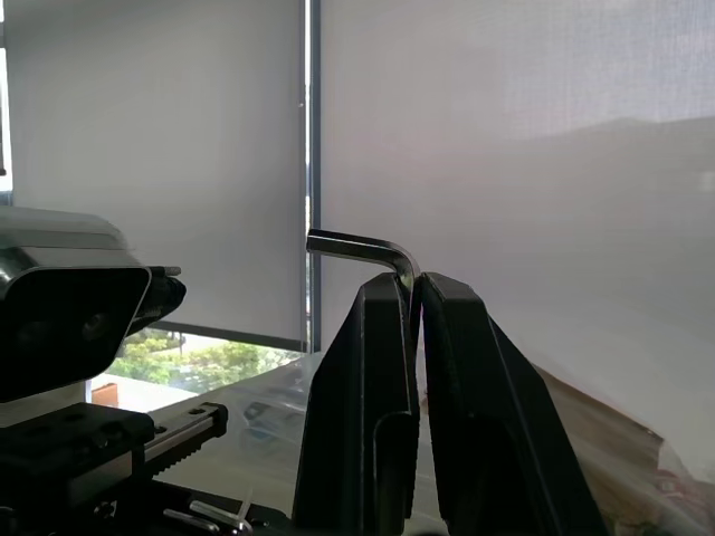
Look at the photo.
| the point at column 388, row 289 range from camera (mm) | 87 |
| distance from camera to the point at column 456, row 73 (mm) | 618 |
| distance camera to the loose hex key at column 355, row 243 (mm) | 108 |
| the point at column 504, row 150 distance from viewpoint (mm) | 597 |
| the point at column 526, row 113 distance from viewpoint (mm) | 579 |
